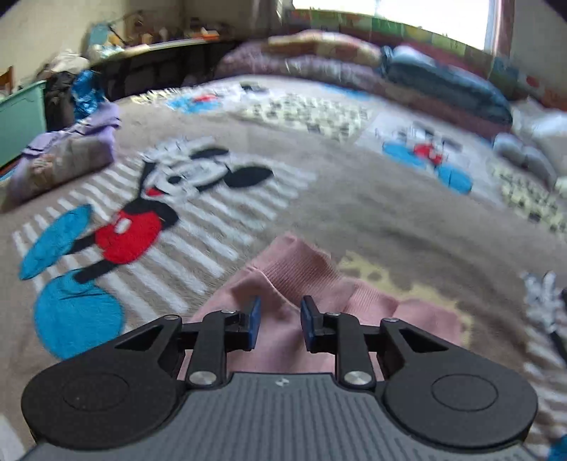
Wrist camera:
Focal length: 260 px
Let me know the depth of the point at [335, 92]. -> 81.5 cm or so.
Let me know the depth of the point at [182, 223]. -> 25.5 cm or so.
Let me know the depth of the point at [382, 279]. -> 22.1 cm or so.
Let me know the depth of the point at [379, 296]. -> 19.6 cm or so.
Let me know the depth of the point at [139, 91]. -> 152.0 cm or so.
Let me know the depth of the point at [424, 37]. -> 90.5 cm or so.
